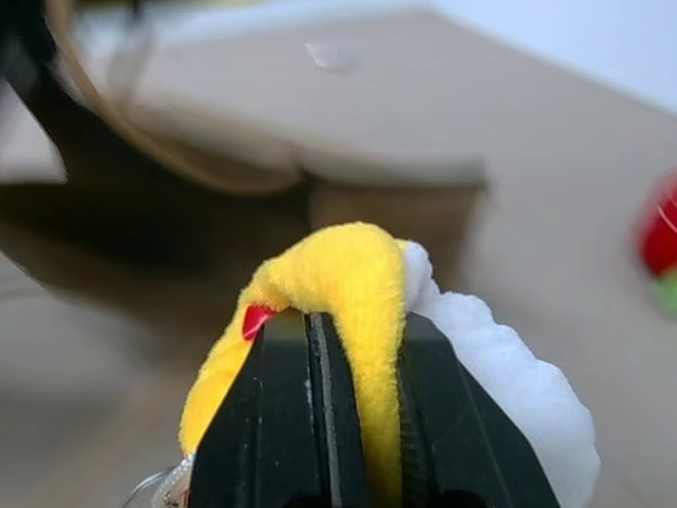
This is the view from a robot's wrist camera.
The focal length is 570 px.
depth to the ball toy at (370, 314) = 0.07 m
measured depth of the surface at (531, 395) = 0.09 m
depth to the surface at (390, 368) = 0.07 m
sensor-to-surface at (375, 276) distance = 0.08 m
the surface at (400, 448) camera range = 0.07 m
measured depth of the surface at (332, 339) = 0.08 m
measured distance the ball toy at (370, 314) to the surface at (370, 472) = 0.02 m
